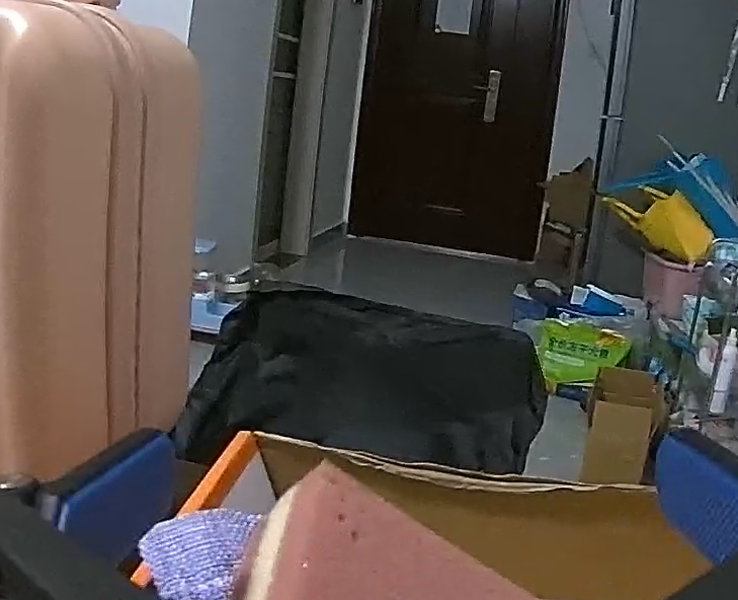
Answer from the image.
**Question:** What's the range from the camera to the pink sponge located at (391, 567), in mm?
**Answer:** 170 mm

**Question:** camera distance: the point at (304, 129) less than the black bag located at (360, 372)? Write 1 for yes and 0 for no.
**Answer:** 0

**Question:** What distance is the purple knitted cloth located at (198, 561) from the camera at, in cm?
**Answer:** 19.5 cm

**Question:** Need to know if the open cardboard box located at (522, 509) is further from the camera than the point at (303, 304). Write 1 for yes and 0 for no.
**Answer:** 0

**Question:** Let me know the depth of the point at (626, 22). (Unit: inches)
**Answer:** 100.2 in

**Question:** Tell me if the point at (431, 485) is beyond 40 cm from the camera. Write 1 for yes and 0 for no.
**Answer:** 0

